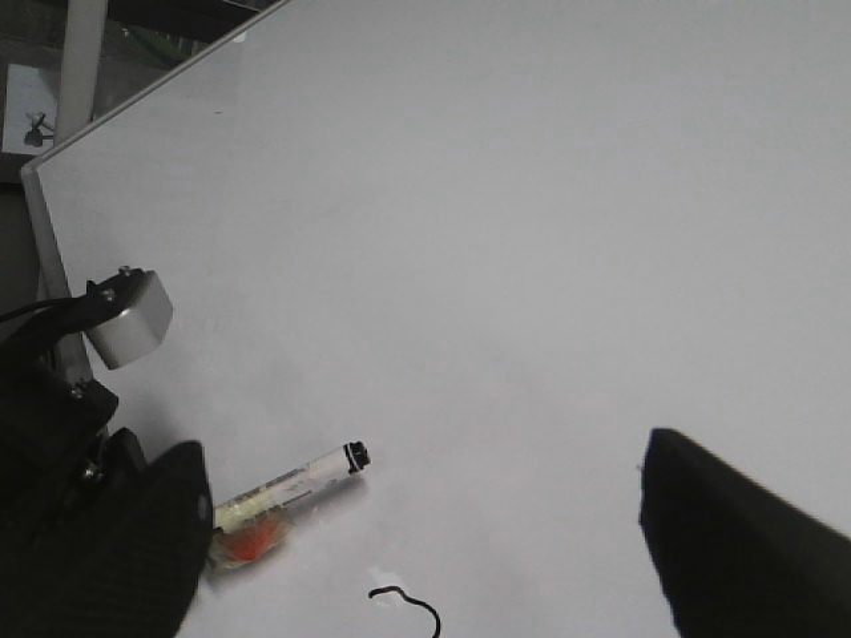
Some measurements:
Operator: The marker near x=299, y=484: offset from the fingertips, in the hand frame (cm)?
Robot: Left: 6.9 cm, down: 14.5 cm and forward: 20.0 cm.
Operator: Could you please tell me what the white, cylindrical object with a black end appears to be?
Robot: A marker pen
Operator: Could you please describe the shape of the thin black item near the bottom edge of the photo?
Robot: It is a thin, wavy line that curves downward at its right end.
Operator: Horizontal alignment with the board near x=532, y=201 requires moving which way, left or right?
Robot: Right.
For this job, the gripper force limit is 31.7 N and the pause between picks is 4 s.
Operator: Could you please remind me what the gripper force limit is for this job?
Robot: The gripper force limit for this job is 31.7 N.
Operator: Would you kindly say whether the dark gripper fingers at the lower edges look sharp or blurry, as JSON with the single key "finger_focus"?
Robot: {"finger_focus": "blurry"}
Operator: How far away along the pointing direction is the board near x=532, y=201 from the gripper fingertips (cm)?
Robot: Approx. 34.6 cm.
